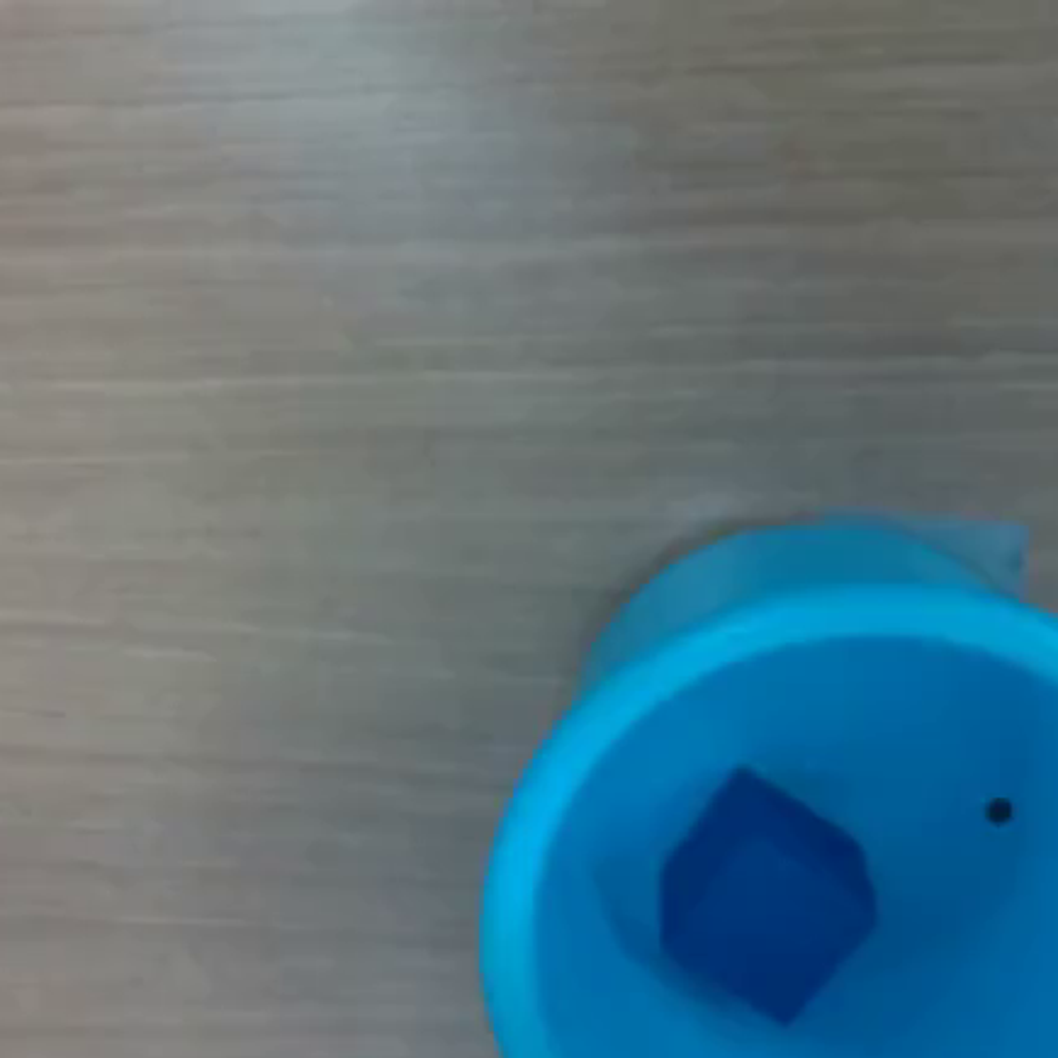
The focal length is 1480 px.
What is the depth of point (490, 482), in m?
0.252
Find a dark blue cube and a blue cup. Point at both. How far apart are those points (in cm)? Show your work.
Dark blue cube: pixel (767, 893), depth ≈ 23.3 cm
Blue cup: pixel (1044, 1008), depth ≈ 22.6 cm
Gap in the image plane ≈ 4.3 cm
Depth gap = 23.3 − 22.6 = 0.7 cm
Total distance = √(gap in the image plane² + depth gap²) = √(4.3² + 0.7²) = 4.4 cm
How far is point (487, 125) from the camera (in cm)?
23.6
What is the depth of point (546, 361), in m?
0.246
